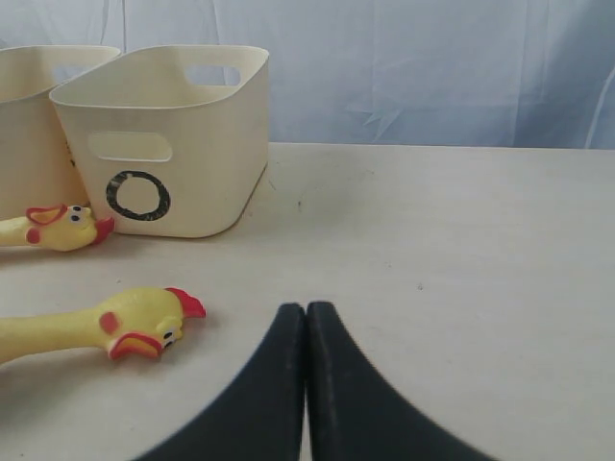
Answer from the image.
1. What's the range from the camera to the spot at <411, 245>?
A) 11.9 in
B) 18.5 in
B) 18.5 in
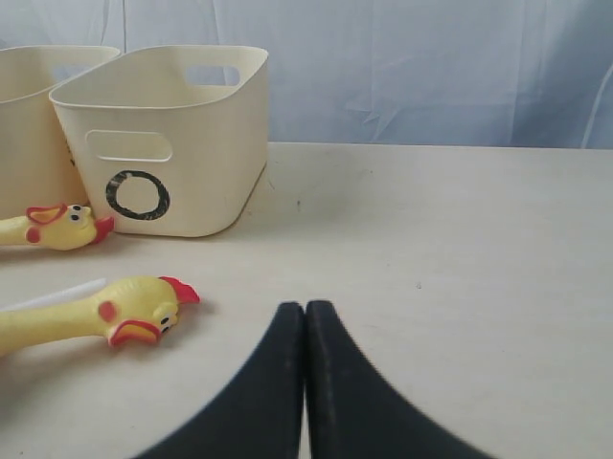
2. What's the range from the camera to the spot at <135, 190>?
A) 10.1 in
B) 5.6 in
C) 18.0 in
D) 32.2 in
C) 18.0 in
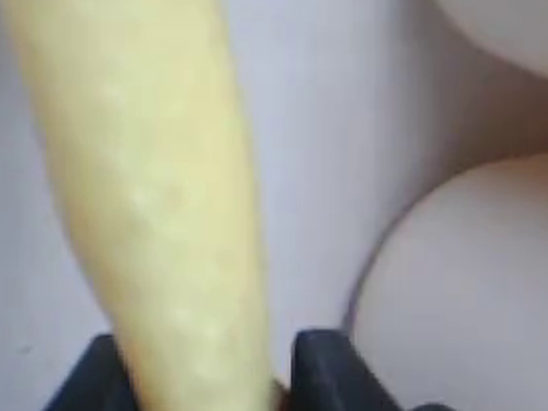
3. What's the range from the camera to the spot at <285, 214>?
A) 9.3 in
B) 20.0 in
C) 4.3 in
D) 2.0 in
A) 9.3 in
